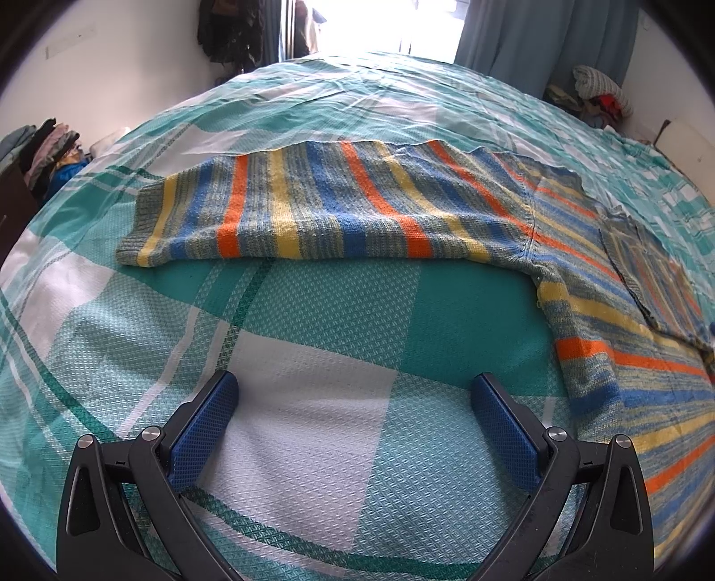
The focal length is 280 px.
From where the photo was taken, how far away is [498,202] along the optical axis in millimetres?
161

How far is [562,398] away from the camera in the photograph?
3.30 inches

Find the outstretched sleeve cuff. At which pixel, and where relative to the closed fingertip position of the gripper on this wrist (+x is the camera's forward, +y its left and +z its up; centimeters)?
[143,232], offset (0.0, 13.0, 7.4)

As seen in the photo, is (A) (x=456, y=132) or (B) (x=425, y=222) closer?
(B) (x=425, y=222)

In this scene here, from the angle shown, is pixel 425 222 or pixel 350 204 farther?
pixel 350 204

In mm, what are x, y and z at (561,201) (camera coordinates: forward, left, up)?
(187, -188, 86)

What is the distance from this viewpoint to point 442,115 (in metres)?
0.272

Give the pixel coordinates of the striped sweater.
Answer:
[339,210]

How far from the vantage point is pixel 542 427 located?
0.063m

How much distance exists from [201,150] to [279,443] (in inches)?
9.16

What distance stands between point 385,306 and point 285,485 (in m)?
0.074

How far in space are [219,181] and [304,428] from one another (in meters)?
0.161

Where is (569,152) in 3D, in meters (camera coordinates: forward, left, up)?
(0.342, -0.402, 0.268)

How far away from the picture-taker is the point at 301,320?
102 mm

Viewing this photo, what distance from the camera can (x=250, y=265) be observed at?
4.61 inches

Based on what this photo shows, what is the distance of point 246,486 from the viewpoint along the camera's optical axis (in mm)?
65

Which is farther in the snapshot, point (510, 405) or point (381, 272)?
point (381, 272)

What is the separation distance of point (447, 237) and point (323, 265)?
0.199 ft

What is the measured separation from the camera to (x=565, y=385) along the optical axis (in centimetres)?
8.7

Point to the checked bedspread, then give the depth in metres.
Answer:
(313, 322), 0.101 metres
